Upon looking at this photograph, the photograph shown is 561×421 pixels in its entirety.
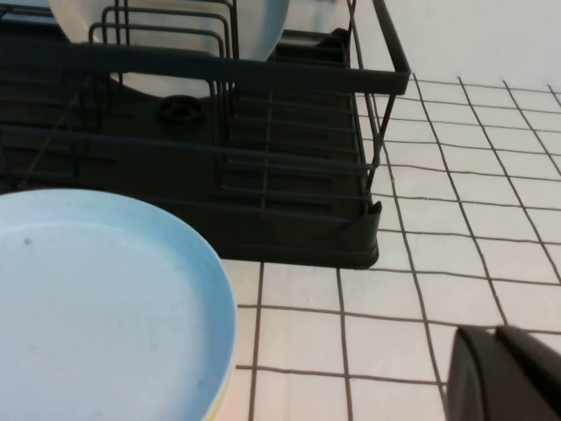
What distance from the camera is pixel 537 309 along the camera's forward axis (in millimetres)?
328

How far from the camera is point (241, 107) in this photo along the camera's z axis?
0.459 meters

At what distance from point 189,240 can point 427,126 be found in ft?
0.916

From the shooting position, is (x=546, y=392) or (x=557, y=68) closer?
(x=546, y=392)

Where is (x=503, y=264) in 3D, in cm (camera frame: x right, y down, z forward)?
(15.3, 3.2, 35.4)

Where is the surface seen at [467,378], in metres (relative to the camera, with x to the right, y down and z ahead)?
(0.037, 0.031, 0.102)

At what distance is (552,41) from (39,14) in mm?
514

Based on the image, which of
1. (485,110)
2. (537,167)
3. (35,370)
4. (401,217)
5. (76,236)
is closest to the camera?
(35,370)

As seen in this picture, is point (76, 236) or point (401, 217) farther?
point (401, 217)

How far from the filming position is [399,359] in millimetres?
290

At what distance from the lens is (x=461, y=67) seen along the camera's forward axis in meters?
0.555

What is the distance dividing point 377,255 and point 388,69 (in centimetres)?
28.2

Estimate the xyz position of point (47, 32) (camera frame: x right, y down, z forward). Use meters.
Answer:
(-0.219, -0.180, 0.520)

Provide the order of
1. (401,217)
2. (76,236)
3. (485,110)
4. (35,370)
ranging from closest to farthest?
(35,370)
(76,236)
(401,217)
(485,110)

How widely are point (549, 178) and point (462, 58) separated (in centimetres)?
17.8

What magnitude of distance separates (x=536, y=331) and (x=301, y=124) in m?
0.237

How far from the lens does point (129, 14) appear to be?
455 mm

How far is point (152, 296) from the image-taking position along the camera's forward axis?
0.286m

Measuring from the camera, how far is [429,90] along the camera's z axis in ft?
1.738

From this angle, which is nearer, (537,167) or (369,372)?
(369,372)

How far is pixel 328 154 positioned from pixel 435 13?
21.6 centimetres

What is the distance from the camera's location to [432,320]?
31.2 cm

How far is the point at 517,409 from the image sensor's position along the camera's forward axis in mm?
81
